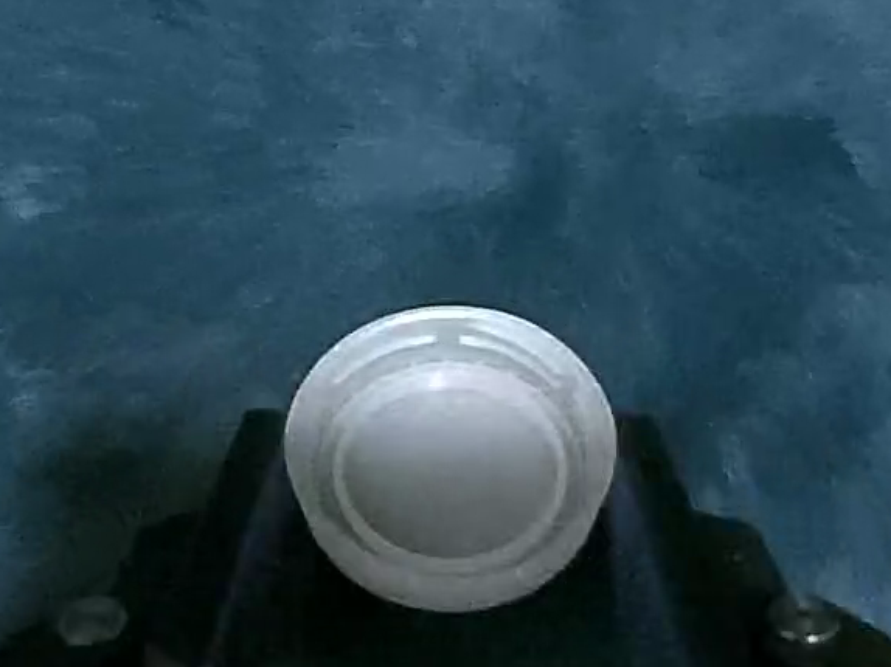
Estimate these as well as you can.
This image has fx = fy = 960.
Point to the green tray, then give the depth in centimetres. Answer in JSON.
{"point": null, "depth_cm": null}
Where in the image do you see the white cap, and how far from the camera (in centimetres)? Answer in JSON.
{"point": [447, 487], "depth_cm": 11.8}
